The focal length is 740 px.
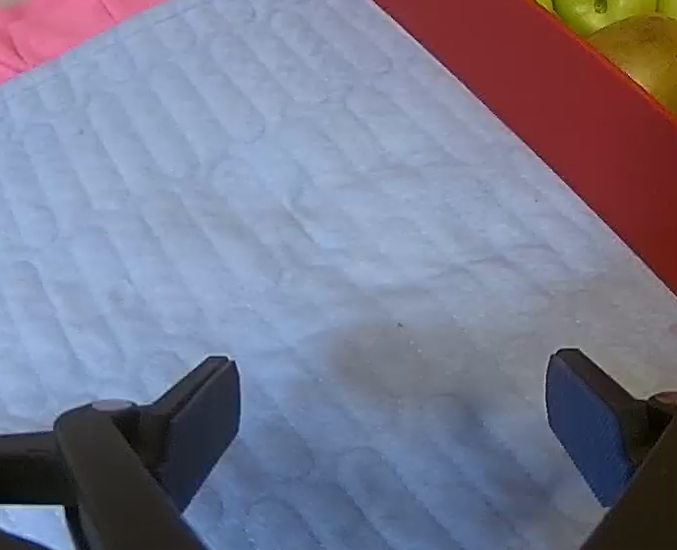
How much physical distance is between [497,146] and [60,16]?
0.225 m

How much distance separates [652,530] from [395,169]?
21.8 cm

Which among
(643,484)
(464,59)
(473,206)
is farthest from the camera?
(464,59)

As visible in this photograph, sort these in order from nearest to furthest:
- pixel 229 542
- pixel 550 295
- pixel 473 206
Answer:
pixel 229 542, pixel 550 295, pixel 473 206

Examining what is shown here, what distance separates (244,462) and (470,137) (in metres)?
0.152

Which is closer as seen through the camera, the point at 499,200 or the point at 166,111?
the point at 499,200

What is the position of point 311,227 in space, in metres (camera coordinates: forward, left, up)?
(0.265, 0.010, 0.017)

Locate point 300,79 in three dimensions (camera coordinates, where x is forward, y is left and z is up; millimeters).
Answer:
(303, 17, 83)

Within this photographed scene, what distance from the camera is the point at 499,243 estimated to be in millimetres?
255

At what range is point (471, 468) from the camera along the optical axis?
0.702 feet

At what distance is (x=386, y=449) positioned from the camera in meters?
0.219

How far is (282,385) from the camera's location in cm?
23.2

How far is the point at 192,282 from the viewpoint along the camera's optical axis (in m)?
0.255

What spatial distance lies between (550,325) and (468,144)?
8.3 cm

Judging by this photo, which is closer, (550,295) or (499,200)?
(550,295)

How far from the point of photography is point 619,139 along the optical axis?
22.5cm

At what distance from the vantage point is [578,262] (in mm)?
248

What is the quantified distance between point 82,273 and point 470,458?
151mm

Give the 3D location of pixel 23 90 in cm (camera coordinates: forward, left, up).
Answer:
(30.6, 14.6, 8.0)

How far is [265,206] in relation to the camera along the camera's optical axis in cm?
27.0

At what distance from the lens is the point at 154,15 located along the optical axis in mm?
327

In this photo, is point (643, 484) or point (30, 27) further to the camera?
point (30, 27)

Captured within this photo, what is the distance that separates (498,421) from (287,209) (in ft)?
0.357
